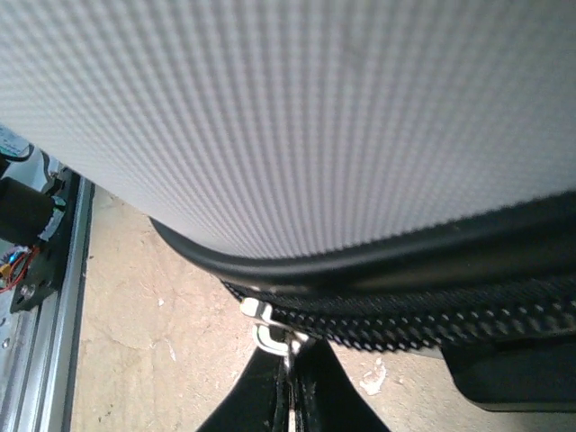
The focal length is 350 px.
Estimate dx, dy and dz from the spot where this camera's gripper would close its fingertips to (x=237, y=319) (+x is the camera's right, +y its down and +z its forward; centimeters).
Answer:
(-3.1, 2.8, 10.9)

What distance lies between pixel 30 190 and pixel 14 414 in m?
0.217

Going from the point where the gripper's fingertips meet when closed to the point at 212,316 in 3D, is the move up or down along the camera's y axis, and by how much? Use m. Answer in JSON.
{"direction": "down", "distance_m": 0.030}

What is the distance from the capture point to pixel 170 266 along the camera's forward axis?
0.261 m

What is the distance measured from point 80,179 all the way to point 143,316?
26.7 cm

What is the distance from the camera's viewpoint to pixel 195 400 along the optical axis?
0.636 ft

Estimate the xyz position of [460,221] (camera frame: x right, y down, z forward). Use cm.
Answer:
(3.0, 0.1, 6.2)

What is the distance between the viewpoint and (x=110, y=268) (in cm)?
30.6

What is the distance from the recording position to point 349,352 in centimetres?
16.1

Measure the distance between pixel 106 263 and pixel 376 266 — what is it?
305mm

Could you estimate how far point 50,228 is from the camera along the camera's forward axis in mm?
378

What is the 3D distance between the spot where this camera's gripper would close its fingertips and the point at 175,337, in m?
0.156

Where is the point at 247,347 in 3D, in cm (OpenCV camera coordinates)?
(-2.2, 7.3, 19.1)

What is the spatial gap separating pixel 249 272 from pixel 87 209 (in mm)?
377

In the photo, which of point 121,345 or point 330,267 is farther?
point 121,345

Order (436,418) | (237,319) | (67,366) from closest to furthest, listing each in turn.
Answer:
(436,418), (237,319), (67,366)

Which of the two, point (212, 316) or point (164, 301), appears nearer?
point (212, 316)

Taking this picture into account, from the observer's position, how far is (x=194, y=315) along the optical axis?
224 millimetres

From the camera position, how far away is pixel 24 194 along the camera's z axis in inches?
14.39

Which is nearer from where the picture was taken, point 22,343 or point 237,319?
point 237,319

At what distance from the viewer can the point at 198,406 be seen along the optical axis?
0.629 ft

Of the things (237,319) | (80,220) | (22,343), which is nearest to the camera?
(237,319)

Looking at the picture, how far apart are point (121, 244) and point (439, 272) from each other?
0.306m

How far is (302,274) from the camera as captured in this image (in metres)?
0.074

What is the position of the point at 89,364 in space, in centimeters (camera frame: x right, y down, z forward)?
(-14.8, 11.2, 26.0)

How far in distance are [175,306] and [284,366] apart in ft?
0.615

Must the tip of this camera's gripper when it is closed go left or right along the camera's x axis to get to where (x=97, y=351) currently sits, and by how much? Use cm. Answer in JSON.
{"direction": "left", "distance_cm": 14.4}
